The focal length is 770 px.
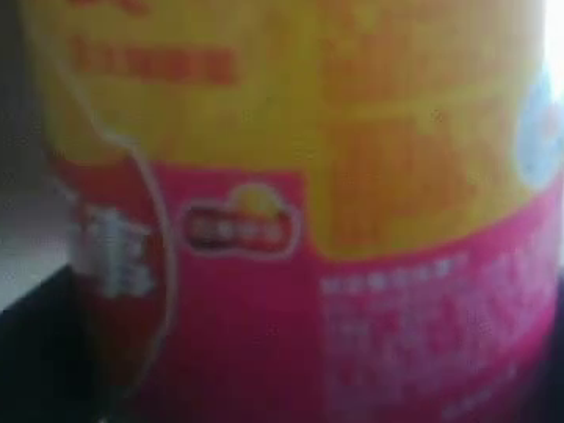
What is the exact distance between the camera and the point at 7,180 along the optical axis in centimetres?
13.7

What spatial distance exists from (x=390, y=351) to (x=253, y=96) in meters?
0.03

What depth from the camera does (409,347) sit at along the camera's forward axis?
0.269 ft

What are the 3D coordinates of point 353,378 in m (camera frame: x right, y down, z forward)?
(0.007, 0.017, 0.082)

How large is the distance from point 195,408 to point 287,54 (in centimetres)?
3.6

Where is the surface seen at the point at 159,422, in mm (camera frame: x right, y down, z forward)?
(-14, 24, 92)

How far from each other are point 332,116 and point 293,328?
23 millimetres

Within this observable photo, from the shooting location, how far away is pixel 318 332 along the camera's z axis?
0.08m

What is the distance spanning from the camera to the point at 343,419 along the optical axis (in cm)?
8.3

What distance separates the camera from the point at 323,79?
0.233 feet

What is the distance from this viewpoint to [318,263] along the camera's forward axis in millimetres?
78

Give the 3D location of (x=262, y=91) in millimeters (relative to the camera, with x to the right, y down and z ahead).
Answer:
(-2, -11, 72)

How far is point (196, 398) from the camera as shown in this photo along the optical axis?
0.09 m

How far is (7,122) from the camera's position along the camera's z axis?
0.14 metres

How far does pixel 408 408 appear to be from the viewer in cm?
7.9
